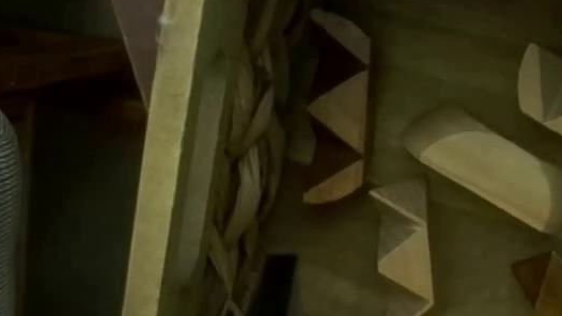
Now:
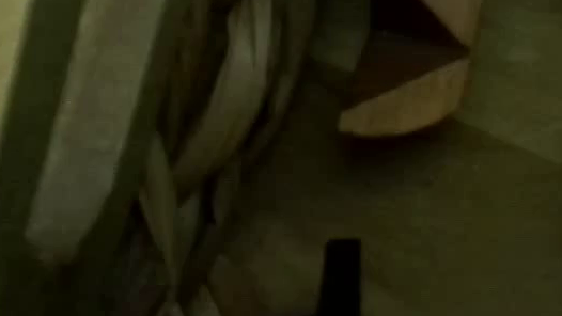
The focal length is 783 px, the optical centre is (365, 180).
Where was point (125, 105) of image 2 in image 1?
[199, 220]
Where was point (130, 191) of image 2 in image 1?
[206, 253]
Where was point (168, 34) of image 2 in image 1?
[213, 188]
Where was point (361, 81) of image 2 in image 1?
[313, 174]
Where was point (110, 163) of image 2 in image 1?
[196, 245]
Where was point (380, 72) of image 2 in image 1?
[323, 168]
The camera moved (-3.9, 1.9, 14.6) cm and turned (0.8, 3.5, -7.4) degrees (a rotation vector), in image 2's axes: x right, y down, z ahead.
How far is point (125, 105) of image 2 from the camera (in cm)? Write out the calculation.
In image 1: (199, 220)
Lens distortion: small
With the camera's turn undone = (199, 220) rotated by (-0.8, -3.5, 7.4) degrees = (144, 206)
Shift in y = 206 - 105 = 101 px
Pixels from centre = 206 - 180 = 26 px
Depth = (focal length * move down - pixels from centre * move ahead) / shift = (783 * 1.9 - 26 * 14.6) / 101 = (1487.7 - 379.6) / 101 = 1108.1 / 101 = 11.0 cm
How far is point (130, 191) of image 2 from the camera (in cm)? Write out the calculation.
In image 1: (206, 253)
Lens distortion: small
With the camera's turn undone = (206, 253) rotated by (-0.8, -3.5, 7.4) degrees = (146, 241)
Shift in y = 241 - 191 = 50 px
Pixels from centre = 241 - 180 = 61 px
Depth = (focal length * move down - pixels from centre * move ahead) / shift = (783 * 1.9 - 61 * 14.6) / 50 = (1487.7 - 890.6) / 50 = 597.1 / 50 = 11.9 cm
